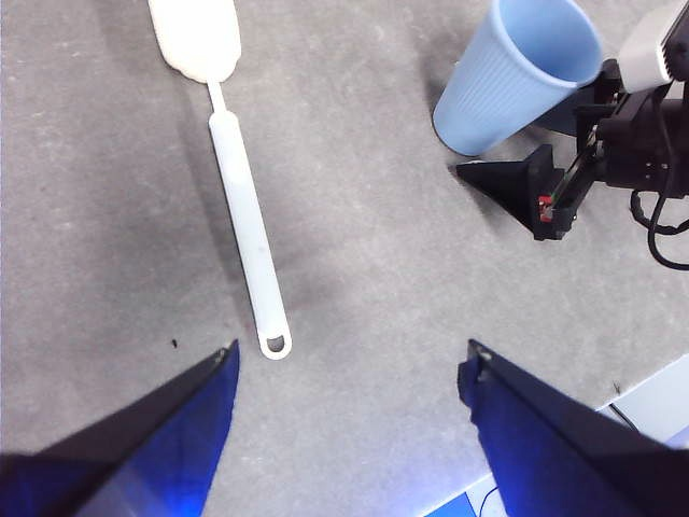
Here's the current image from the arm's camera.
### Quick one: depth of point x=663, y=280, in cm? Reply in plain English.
42.4 cm or so.

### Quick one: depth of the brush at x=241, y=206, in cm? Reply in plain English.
31.5 cm or so.

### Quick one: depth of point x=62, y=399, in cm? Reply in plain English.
26.7 cm or so.

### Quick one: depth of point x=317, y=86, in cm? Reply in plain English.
38.6 cm or so.

